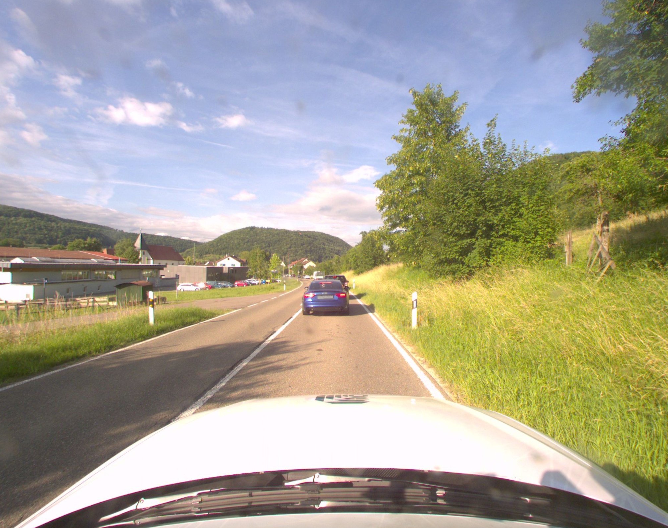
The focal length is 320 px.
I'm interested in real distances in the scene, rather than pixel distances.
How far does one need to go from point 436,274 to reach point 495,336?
15069 millimetres

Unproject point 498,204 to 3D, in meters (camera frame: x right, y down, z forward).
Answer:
(7.58, -2.71, 14.73)

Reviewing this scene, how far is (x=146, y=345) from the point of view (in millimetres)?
7189

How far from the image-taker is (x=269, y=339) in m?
7.56

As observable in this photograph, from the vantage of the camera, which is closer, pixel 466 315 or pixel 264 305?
pixel 466 315

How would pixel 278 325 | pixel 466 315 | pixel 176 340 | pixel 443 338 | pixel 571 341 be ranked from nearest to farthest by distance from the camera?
pixel 571 341 → pixel 443 338 → pixel 176 340 → pixel 466 315 → pixel 278 325

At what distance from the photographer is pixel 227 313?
13.3 meters

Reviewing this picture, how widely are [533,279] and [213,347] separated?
8048 mm

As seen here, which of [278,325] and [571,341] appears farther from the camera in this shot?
[278,325]

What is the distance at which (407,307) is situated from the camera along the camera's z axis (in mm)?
12422

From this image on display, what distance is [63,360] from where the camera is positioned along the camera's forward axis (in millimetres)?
5762

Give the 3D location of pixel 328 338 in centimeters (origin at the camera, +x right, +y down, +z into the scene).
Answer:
(-12, 177, 770)

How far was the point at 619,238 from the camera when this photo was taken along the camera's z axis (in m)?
12.6

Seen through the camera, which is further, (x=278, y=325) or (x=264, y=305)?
(x=264, y=305)

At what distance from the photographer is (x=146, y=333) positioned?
8232 mm

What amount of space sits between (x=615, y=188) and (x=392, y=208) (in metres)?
18.8

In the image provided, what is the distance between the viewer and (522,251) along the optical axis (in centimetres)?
1371

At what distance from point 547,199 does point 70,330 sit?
17847 mm

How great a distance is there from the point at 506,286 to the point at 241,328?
816 cm

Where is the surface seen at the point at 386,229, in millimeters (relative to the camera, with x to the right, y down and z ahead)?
(4324, -2764, 26234)

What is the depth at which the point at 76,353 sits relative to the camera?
614 centimetres

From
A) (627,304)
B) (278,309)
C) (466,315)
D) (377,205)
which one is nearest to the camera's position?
(627,304)

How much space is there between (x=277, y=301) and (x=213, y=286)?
48.5m
